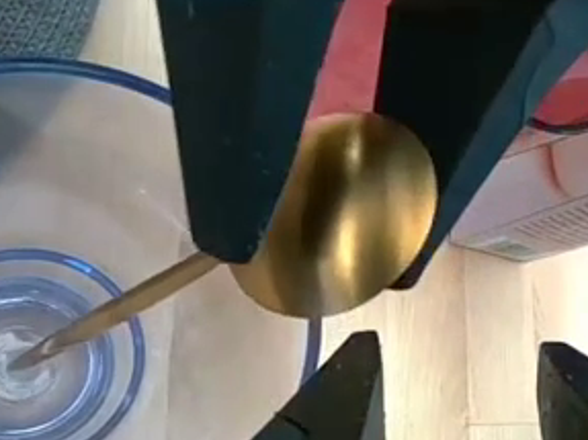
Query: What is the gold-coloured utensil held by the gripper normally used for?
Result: Scooping, stirring or eating food
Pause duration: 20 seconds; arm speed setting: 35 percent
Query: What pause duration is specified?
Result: The specified pause duration is 20 seconds.
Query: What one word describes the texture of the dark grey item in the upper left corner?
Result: Woven
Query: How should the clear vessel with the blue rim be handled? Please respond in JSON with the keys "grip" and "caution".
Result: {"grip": "gentle and steady", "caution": "avoid knocking it against hard objects, as it may be breakable"}
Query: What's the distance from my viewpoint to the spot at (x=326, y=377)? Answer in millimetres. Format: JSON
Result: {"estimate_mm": 86}
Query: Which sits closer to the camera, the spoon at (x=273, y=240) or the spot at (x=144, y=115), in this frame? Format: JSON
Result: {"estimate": "spoon at (x=273, y=240)"}
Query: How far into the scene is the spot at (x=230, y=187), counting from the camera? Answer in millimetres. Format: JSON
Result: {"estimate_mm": 90}
